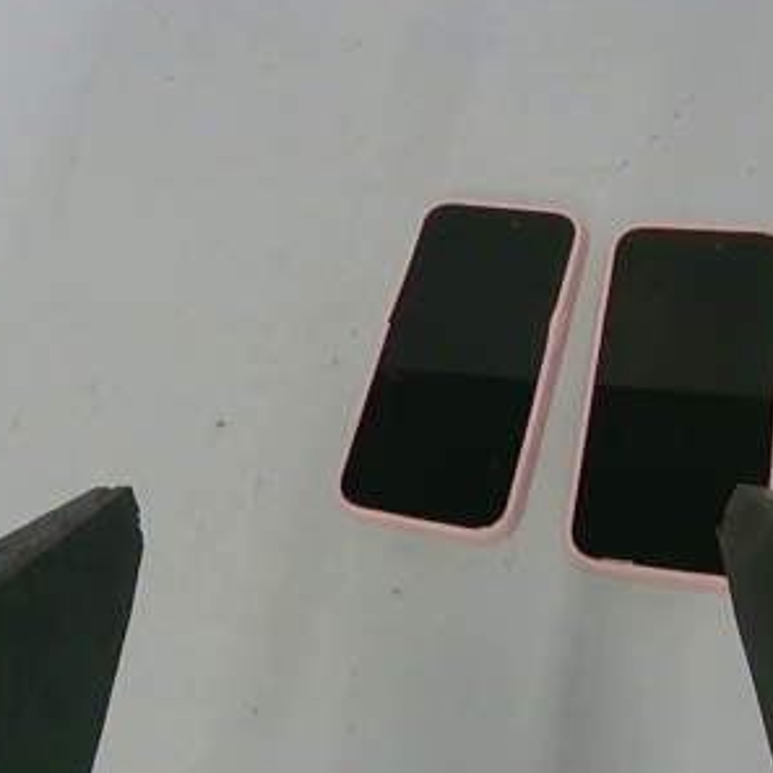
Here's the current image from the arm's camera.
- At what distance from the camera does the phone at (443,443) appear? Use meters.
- roughly 0.410 meters
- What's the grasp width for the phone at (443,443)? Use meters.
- roughly 0.074 meters
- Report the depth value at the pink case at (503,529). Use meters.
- roughly 0.391 meters
